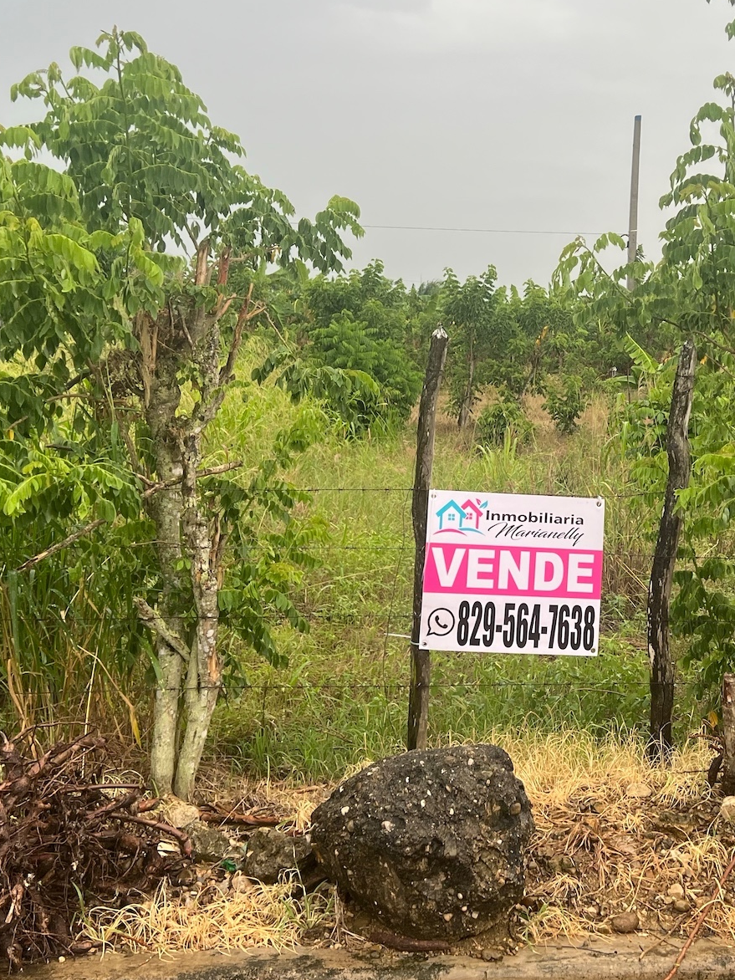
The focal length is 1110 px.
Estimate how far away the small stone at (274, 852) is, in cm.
376.4
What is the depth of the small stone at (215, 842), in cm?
386.3
